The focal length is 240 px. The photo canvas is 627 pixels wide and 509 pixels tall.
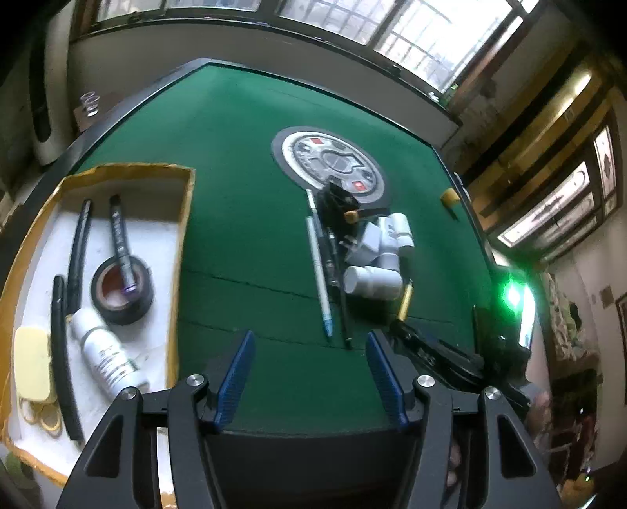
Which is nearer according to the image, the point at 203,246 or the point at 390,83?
the point at 203,246

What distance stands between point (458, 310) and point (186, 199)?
40.4 centimetres

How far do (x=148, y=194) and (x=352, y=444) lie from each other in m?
0.327

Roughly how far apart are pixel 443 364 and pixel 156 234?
0.902 ft

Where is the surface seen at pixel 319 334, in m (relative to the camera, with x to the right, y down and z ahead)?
(0.010, 0.063, 0.231)

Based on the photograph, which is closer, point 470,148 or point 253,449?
point 253,449

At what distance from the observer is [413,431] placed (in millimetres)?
61

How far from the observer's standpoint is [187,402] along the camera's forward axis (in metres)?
0.062

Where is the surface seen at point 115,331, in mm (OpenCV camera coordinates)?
(-162, 51, 147)

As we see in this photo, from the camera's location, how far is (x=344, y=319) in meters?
0.244

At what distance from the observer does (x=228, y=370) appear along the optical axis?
0.082m

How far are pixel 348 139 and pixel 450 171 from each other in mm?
425

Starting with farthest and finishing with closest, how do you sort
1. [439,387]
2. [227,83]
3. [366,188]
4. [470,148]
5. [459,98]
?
[470,148] → [459,98] → [227,83] → [366,188] → [439,387]

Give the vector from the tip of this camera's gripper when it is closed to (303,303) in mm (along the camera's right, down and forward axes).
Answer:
(-6, -1, 110)

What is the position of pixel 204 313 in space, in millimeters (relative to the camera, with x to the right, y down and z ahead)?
(-93, 39, 197)

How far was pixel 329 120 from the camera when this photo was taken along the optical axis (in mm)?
483

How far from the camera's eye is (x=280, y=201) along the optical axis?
29.5cm

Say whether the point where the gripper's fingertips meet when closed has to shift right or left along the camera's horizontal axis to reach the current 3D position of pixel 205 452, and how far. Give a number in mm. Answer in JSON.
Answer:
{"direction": "left", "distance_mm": 28}

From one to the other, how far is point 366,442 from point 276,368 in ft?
0.375

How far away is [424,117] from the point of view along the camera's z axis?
3.859ft

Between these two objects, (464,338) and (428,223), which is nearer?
(464,338)

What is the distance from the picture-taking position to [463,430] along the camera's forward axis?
6.1 centimetres

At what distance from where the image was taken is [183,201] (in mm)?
224

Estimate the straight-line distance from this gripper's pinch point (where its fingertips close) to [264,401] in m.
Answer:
0.099

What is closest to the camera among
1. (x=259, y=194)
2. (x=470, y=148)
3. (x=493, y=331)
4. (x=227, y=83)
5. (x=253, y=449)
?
(x=493, y=331)

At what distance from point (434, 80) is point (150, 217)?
1.756 m

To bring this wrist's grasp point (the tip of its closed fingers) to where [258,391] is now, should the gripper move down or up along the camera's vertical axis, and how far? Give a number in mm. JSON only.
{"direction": "down", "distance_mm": 68}
